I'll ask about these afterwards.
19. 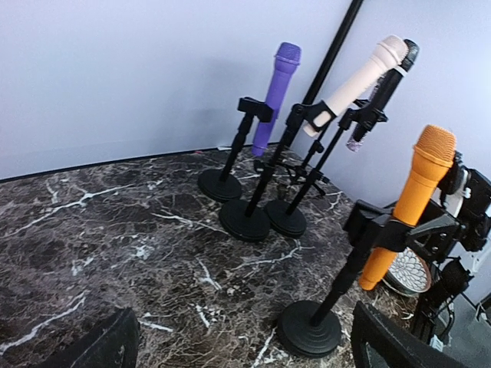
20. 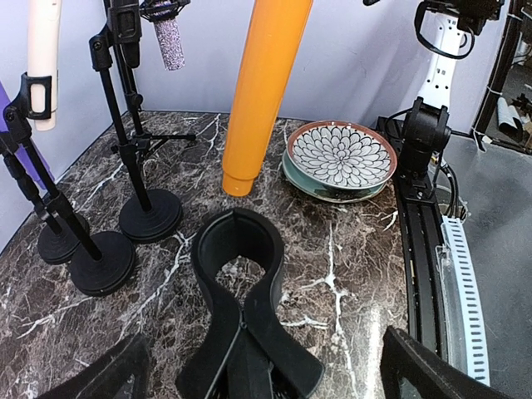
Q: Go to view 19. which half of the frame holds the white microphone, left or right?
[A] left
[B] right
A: [B]
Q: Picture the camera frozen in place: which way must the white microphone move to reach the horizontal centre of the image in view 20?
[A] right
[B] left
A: [A]
